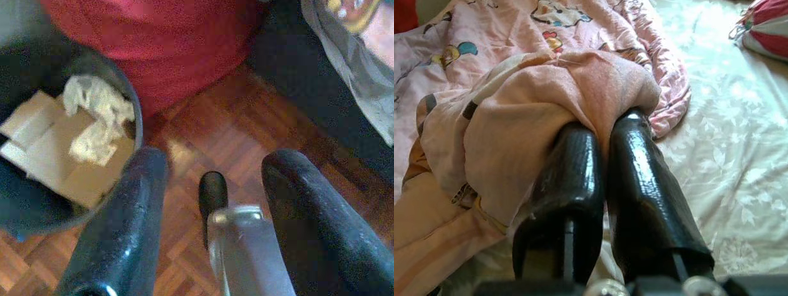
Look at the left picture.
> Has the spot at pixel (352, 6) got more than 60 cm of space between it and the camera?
nope
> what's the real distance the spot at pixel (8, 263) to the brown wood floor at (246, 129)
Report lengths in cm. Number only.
67.9
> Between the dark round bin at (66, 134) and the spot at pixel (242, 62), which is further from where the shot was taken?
spot at pixel (242, 62)
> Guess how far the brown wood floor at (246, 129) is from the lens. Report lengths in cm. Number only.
67.2
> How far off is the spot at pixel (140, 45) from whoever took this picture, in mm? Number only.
401
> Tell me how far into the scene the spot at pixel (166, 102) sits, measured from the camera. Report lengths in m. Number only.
0.595
